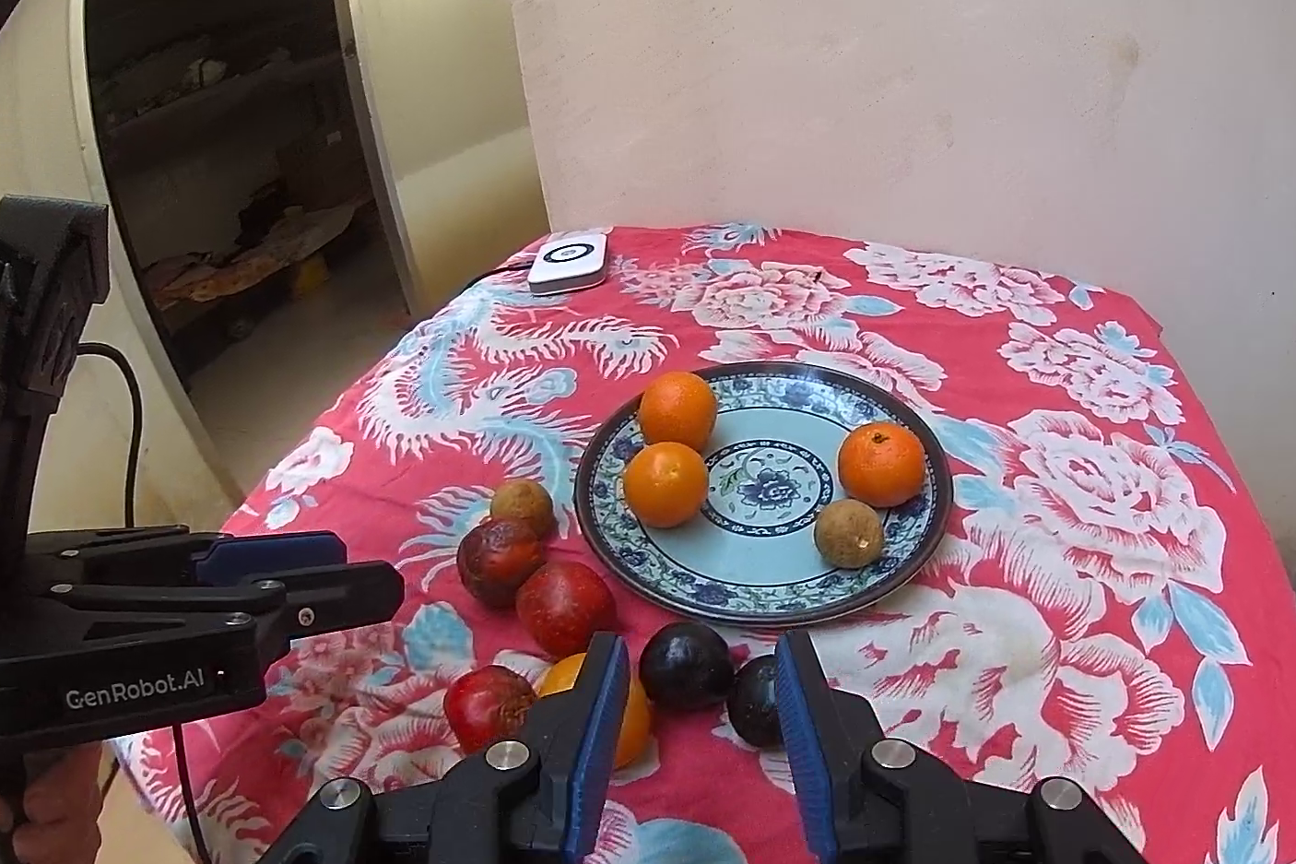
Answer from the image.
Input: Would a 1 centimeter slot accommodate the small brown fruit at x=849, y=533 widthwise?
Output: No
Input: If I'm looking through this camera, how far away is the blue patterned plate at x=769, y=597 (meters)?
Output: Roughly 0.188 meters
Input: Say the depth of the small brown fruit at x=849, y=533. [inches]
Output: Roughly 7.2 inches
